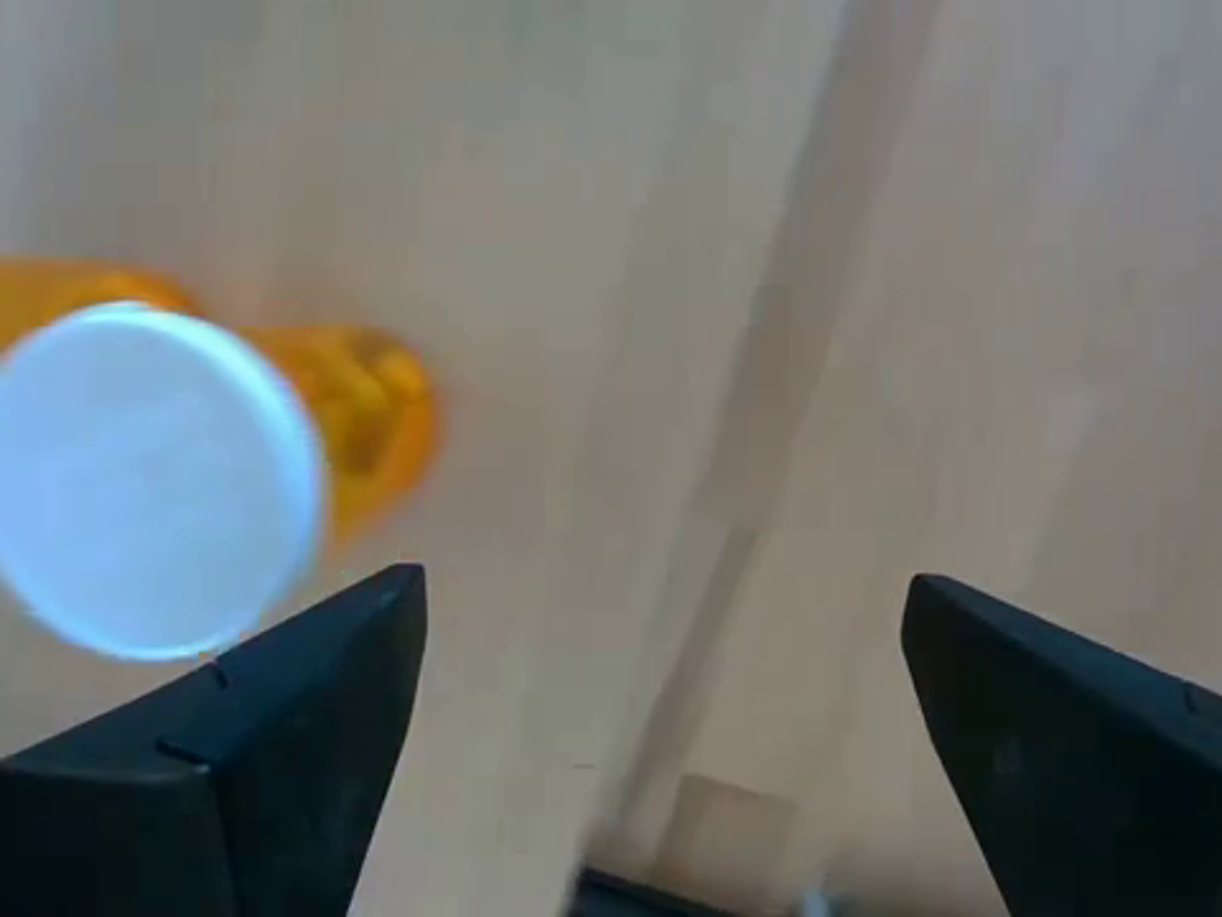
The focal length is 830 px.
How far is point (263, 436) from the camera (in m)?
0.101
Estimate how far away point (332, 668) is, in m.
0.076
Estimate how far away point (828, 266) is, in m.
0.287
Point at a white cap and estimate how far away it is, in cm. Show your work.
Pixel: (146, 454)
Endpoints: (23, 344), (261, 613)
Size in pixels = sqrt((261 - 23)**2 + (613 - 344)**2) = 359 px
True size ~ 4.5 cm
Depth = focal length * true size / size in pixels = 830 * 4.5 / 359 = 10.4 cm
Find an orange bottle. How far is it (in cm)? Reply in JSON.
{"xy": [357, 373], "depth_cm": 15.0}
